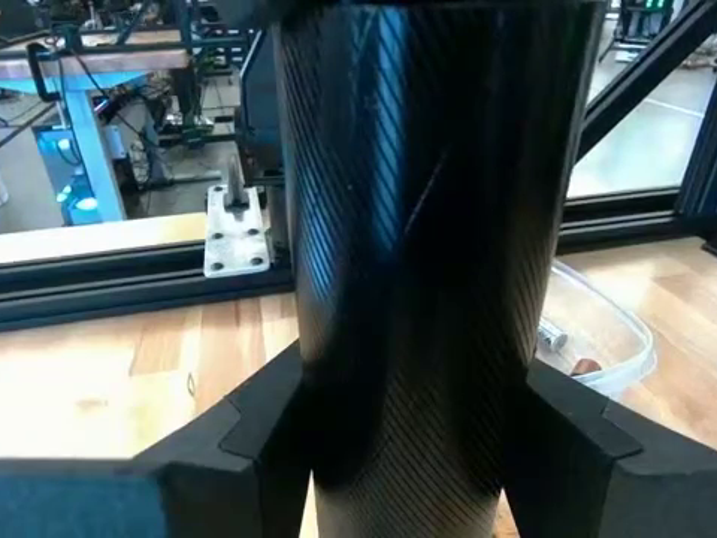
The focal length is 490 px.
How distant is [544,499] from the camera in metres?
0.075

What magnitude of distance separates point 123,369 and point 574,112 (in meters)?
0.289

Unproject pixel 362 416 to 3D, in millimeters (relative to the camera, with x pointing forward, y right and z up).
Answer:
(74, 1, -23)

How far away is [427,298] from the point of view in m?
0.064

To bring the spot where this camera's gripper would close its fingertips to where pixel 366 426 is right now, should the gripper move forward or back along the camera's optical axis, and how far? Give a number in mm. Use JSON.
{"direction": "back", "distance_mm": 35}

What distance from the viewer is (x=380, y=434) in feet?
0.243

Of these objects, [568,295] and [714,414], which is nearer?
[714,414]

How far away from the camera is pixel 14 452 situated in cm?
23.5

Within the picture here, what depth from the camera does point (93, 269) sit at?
351mm

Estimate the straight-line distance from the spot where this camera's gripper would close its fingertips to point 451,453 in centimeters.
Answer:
3.6

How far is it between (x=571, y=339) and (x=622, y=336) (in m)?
0.035

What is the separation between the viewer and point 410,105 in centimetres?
5.5

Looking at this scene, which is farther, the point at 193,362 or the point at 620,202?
the point at 620,202

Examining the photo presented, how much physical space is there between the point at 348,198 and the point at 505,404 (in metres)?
0.042

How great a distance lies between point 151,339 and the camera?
30.5 cm

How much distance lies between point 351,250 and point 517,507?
0.056 metres

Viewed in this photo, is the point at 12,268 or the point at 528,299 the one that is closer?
the point at 528,299

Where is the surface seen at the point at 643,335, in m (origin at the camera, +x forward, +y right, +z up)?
(0.297, 0.175, -0.041)

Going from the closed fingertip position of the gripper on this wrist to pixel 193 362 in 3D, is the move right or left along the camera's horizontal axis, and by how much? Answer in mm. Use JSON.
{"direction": "left", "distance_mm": 108}

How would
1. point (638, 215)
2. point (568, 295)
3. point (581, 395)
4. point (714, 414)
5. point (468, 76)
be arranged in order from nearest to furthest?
1. point (468, 76)
2. point (581, 395)
3. point (714, 414)
4. point (568, 295)
5. point (638, 215)

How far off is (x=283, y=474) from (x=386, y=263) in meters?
0.036

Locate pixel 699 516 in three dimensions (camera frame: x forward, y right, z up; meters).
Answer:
(0.046, 0.032, -0.024)

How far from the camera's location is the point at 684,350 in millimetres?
300

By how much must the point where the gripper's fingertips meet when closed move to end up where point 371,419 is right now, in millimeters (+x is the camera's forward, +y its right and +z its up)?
(-36, -7, -3)

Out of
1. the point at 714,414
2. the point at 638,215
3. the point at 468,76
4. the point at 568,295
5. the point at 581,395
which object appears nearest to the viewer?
the point at 468,76

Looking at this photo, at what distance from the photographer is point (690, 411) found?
26.0 centimetres

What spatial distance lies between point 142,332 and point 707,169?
0.457 m
